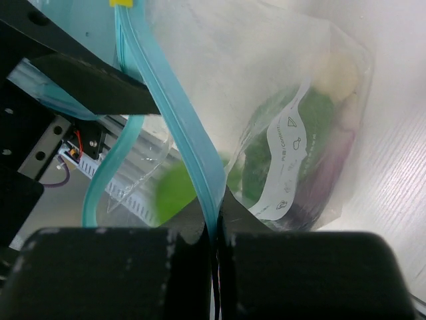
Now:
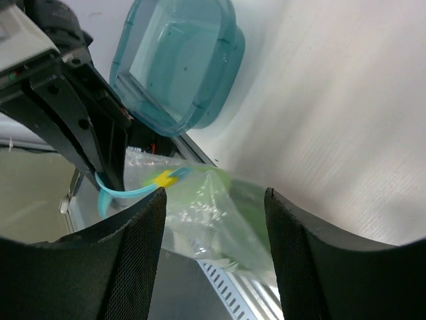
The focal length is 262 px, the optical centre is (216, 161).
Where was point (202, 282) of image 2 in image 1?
hidden
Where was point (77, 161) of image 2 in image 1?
moved
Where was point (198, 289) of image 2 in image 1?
hidden
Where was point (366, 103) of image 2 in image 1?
[296, 47]
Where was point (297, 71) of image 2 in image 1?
[221, 24]
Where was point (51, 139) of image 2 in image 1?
moved
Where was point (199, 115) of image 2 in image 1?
hidden
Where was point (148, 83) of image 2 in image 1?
hidden
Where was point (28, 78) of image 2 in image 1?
out of view
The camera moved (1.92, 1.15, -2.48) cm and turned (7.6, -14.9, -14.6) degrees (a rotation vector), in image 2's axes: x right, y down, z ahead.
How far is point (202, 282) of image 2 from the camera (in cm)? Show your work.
In image 1: hidden, so can't triangulate
Estimated depth ≈ 45.3 cm
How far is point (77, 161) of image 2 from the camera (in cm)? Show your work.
In image 1: it moved, so can't triangulate
Estimated depth ≈ 23.6 cm
